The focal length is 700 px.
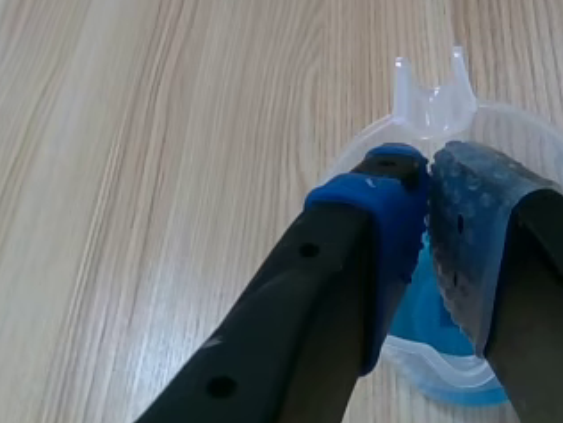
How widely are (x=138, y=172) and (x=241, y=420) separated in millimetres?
343

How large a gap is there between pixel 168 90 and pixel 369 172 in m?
0.332

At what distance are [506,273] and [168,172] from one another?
305 millimetres

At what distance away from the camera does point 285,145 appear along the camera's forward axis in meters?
0.374

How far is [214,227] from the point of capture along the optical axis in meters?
0.359

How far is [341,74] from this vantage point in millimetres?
390

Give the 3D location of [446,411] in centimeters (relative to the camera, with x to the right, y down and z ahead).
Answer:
(6.4, 7.8, 27.0)

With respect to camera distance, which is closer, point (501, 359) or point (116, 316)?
point (501, 359)

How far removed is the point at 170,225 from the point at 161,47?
0.466 ft

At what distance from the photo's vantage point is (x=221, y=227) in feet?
1.172

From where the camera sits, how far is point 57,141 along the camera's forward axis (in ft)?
1.420

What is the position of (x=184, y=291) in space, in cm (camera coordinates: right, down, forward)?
(-4.5, 3.8, 34.3)

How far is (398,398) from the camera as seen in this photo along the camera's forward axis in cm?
27.9

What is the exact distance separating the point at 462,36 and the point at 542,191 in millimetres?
298

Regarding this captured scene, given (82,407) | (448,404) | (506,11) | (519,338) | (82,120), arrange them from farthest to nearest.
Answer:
(82,120), (506,11), (82,407), (448,404), (519,338)

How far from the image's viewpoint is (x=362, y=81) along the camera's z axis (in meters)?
0.382

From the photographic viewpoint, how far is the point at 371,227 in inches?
3.99

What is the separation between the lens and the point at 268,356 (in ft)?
0.238

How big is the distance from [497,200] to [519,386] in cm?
2.7

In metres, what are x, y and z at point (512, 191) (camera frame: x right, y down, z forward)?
(0.034, -0.003, 0.102)

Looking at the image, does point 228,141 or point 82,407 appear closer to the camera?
point 82,407

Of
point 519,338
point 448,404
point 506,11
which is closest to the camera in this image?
point 519,338
